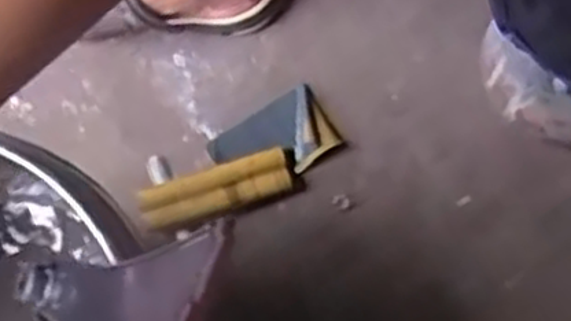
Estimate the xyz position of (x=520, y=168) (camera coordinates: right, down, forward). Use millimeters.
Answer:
(218, 7, 864)

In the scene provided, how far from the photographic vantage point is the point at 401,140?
0.880m

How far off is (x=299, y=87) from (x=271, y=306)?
21.0 centimetres

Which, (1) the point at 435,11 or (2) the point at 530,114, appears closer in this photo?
(2) the point at 530,114

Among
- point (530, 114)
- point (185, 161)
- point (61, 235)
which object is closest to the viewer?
point (61, 235)

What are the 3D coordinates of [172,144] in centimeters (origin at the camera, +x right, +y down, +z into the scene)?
(-10.8, -1.5, 89.7)

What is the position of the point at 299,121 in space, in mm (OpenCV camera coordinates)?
(14, -37, 885)

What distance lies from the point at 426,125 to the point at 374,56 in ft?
0.289

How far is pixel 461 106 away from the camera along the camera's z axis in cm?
88.0

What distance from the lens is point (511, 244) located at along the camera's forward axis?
0.854 meters

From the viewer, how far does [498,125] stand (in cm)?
86.9

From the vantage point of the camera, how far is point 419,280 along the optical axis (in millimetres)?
858

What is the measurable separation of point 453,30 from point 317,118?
0.529 ft

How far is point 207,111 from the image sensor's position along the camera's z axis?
0.898 meters

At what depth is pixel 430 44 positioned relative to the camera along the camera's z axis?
91.1 centimetres

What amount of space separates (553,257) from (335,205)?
203 millimetres

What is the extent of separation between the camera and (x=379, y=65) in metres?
0.909

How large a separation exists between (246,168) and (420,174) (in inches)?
6.40

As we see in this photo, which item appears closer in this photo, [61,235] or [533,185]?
[61,235]

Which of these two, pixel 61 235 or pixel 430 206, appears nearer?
pixel 61 235

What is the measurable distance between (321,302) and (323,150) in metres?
0.140

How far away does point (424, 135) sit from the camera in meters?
0.879

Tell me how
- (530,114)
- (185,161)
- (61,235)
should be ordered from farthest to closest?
(185,161) > (530,114) > (61,235)
